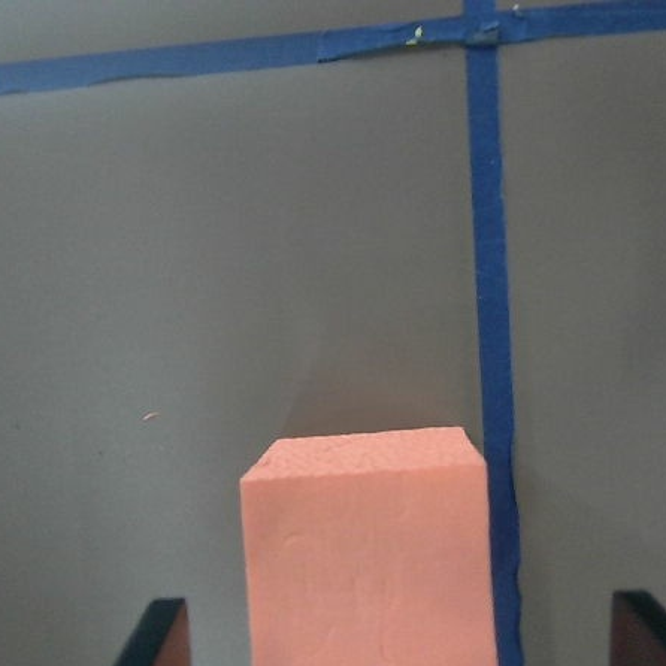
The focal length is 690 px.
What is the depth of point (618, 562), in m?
0.221
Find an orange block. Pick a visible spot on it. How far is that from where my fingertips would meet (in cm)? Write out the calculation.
Where the fingertips would meet: pixel (394, 610), depth ≈ 16.0 cm
Orange block: pixel (368, 523), depth ≈ 16.4 cm
Forward = object depth - fingertip depth = 16.4 - 16.0 = 0.4 cm
Right of the fingertips ≈ -0.6 cm
Down from the fingertips ≈ -1.9 cm
Straight-line distance = √(forward² + right² + down²) = √(0.4² + (-0.6)² + (-1.9)²) = 2.0 cm
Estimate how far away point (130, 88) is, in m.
0.220
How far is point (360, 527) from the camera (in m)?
0.164
